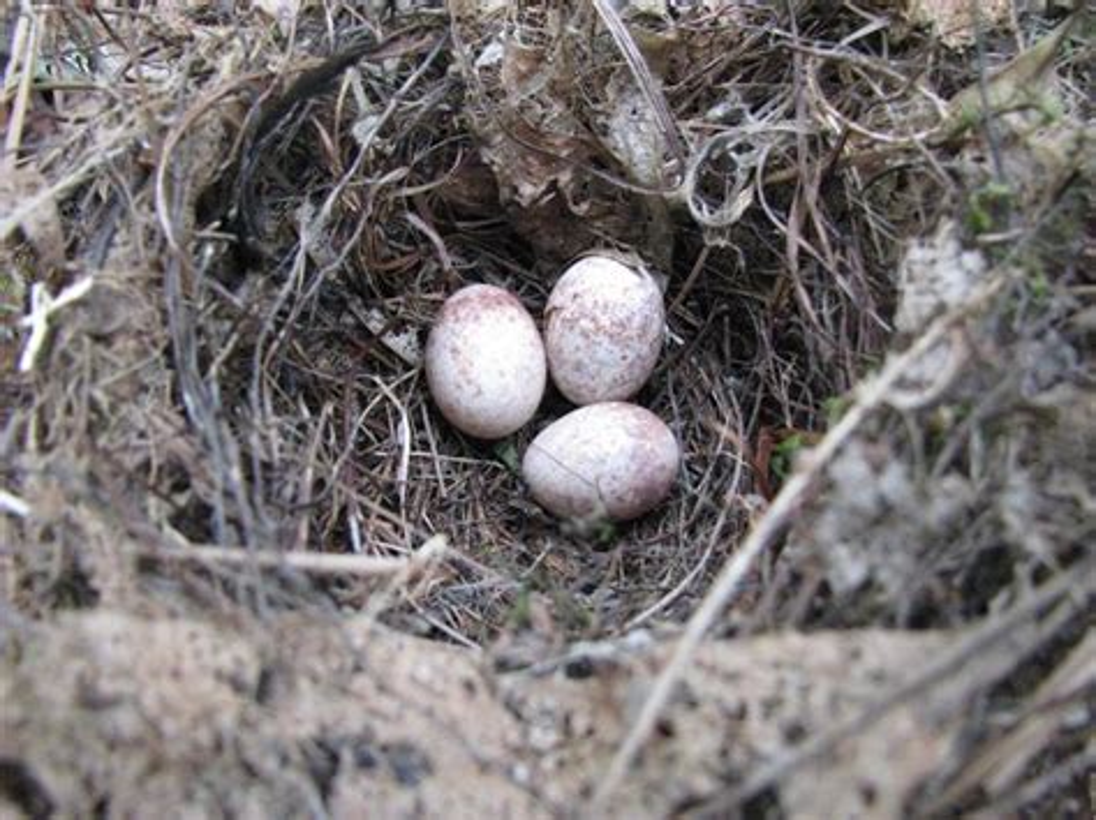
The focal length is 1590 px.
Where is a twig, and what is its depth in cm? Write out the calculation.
Position in the image: (768, 534)
Edge pixels: (593, 811), (1000, 276)
Apparent size = sqrt((1000 - 593)^2 + (811 - 276)^2) = 672 px
True size ≈ 6.0 cm
Depth = focal length * true size / apparent size = 1590 * 6.0 / 672 = 14.2 cm
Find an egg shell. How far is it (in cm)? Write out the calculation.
Position in the image: (486, 361)
Edge pixels: (477, 285), (493, 437)
Apparent size = sqrt((493 - 477)^2 + (437 - 285)^2) = 153 px
True size ≈ 1.8 cm
Depth = focal length * true size / apparent size = 1590 * 1.8 / 153 = 18.7 cm
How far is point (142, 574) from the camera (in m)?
0.145
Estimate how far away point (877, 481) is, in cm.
14.3
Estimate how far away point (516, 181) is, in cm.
19.3
